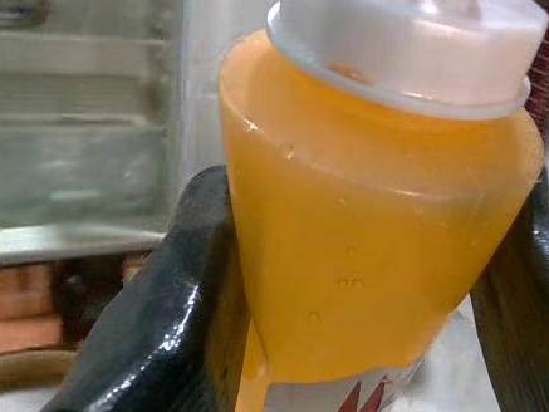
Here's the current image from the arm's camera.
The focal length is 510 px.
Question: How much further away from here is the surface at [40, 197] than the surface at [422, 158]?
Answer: around 101 cm

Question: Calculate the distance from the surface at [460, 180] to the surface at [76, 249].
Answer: around 108 cm

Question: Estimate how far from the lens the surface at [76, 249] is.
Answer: around 105 cm

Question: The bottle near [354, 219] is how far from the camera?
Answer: around 6 cm

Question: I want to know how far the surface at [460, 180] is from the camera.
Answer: around 6 cm

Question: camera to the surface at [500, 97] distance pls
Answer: around 6 cm

